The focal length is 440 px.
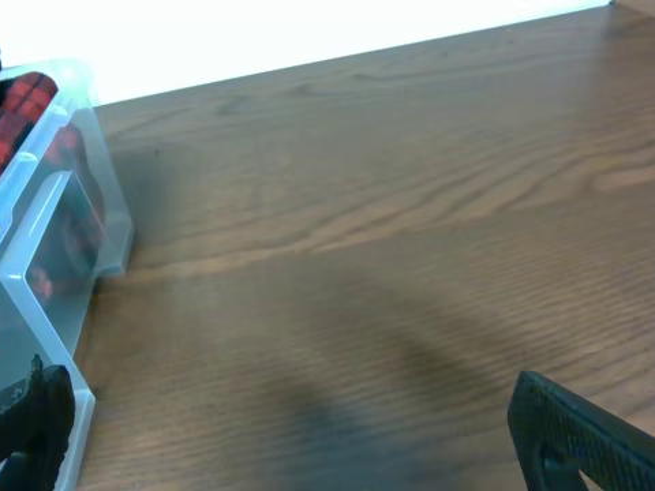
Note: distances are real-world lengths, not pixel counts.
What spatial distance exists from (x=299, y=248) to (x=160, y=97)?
0.351 m

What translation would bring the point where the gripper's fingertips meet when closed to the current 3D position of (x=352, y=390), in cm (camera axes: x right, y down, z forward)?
(2.2, 4.8, 15.8)

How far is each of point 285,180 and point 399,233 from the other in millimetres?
121

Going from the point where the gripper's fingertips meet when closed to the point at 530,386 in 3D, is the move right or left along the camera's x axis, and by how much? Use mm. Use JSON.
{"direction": "right", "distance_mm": 48}

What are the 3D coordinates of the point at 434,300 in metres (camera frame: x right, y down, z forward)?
(0.069, 0.036, 0.293)

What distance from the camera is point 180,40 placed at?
20.81 inches

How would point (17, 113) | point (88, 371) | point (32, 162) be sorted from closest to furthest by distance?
point (32, 162)
point (17, 113)
point (88, 371)

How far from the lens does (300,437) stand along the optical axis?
0.235 meters

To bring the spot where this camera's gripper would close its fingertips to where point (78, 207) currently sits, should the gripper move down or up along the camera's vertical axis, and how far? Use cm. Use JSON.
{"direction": "up", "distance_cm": 6.0}

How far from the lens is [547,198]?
1.162 feet

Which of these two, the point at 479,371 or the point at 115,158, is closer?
the point at 479,371

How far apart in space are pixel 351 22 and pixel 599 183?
1.180ft

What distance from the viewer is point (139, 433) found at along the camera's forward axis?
0.792 ft

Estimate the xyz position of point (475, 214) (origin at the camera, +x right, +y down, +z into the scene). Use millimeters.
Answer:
(112, -23, 349)

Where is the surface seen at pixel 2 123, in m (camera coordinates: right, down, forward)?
(-0.184, -0.069, 0.234)

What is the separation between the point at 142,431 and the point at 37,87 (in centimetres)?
22.0

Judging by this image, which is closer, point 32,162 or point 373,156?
point 32,162

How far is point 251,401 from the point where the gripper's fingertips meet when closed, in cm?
17.0

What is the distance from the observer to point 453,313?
0.286m

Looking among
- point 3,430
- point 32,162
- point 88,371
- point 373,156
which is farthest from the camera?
point 373,156

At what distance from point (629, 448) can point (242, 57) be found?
58.5 centimetres

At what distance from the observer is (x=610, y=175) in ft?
1.206

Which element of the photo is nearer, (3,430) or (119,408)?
(3,430)

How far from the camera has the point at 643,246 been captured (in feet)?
1.025

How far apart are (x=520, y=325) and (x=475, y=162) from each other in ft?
0.558

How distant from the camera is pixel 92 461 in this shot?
0.232 metres

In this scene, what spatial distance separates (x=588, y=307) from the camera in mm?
281
